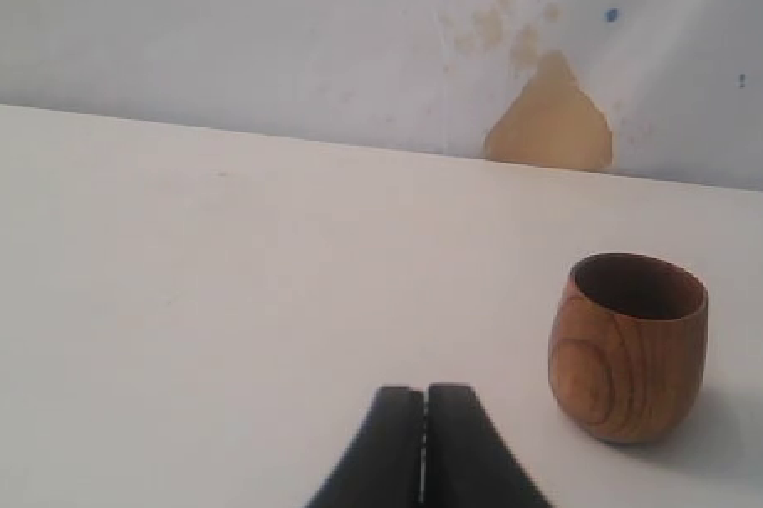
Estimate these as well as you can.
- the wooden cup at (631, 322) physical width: 5.9 cm
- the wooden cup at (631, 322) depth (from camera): 30.4 cm
